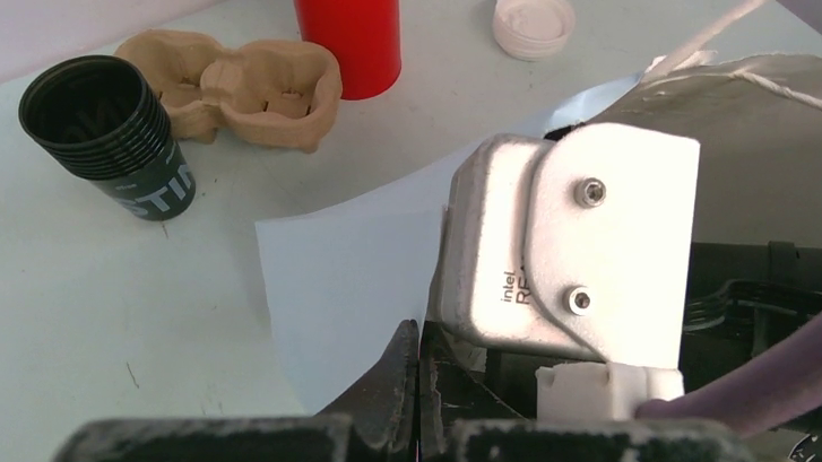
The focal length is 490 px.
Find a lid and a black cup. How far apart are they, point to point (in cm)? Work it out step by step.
Lid: at (534, 23), depth ~ 55.6 cm
Black cup: at (94, 119), depth ~ 40.6 cm
Difference in the image plane ~ 43.4 cm
Depth difference = 55.6 - 40.6 = 15.0 cm
Total distance = sqrt(difference in the image plane**2 + depth difference**2) = sqrt(43.4**2 + 15.0**2) = 45.9 cm
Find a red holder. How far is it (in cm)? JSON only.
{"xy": [351, 25], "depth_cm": 45.0}
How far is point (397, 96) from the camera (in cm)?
53.7
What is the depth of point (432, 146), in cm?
51.1
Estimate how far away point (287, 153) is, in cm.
50.1
